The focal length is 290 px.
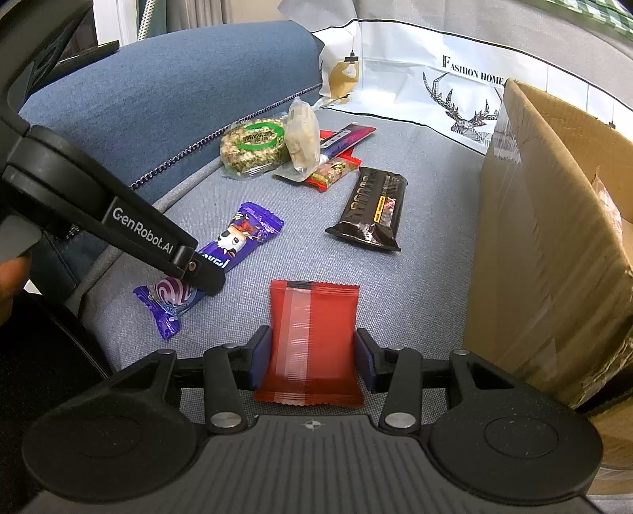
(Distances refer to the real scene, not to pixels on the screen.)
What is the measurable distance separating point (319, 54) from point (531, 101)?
0.367 m

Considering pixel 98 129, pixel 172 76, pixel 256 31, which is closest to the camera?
pixel 98 129

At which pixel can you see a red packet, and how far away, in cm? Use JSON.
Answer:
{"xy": [312, 336], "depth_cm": 14.2}

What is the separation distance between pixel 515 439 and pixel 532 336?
5.0 cm

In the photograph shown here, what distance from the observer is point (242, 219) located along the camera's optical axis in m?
0.214

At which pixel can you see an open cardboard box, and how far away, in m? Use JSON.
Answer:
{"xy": [554, 237], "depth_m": 0.079}

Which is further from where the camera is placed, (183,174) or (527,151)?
(183,174)

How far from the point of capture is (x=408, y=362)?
8.4cm

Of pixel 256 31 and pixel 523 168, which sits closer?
pixel 523 168

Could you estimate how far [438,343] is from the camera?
16.9 cm

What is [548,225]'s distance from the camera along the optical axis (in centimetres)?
8.6

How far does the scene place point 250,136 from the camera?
30.0 centimetres

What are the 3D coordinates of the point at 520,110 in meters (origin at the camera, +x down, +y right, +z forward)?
(-0.110, 0.148, 0.150)

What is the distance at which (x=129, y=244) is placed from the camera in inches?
3.55

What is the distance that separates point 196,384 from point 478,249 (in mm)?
217

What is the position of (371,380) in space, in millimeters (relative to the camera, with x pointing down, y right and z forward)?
(40, 20, 94)

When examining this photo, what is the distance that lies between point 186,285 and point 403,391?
14.2 centimetres

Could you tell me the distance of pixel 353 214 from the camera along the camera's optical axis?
22.5 centimetres

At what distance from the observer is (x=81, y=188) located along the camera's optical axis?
66mm
